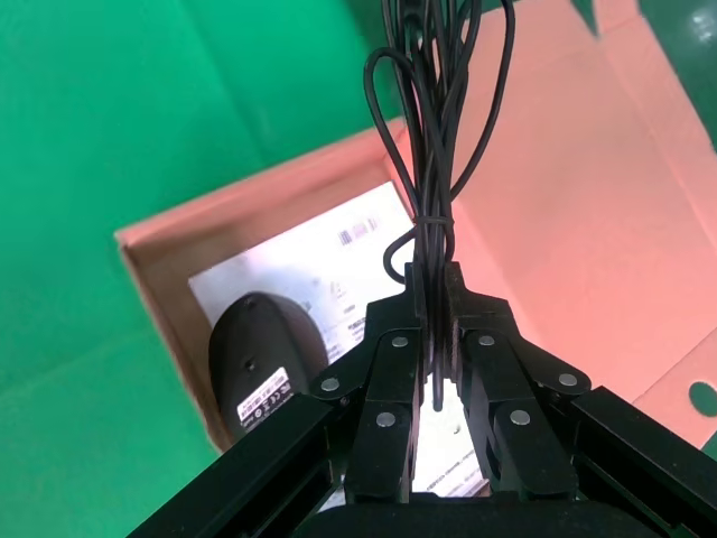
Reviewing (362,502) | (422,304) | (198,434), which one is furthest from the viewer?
(198,434)

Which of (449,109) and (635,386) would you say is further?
(635,386)

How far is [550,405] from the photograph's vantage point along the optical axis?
3.83 inches

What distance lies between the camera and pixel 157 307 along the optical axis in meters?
0.28

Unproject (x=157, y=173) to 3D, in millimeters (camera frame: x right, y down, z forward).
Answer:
(-123, -59, 314)

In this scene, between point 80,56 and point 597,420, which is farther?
point 80,56

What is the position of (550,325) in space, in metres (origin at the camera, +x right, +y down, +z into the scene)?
(0.127, 0.037, 0.311)

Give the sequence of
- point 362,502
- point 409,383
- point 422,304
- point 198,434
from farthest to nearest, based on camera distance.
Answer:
point 198,434, point 422,304, point 409,383, point 362,502

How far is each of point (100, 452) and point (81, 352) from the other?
5.4cm

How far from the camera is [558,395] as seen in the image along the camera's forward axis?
0.312ft

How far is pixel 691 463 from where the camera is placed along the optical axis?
7.4 cm

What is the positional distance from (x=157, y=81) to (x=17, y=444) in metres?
0.23

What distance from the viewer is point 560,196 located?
1.098ft

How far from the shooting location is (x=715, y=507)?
0.07 metres

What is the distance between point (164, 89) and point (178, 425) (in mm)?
211

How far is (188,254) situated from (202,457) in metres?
0.12

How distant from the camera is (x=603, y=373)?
0.32 meters

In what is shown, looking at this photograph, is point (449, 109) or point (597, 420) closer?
point (597, 420)

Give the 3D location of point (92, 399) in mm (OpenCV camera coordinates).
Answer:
(-142, 70, 275)

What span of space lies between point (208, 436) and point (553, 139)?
11.80 inches

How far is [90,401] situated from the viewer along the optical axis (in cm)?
27.4

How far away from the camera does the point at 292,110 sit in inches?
13.86

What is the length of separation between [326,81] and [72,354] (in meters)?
0.24
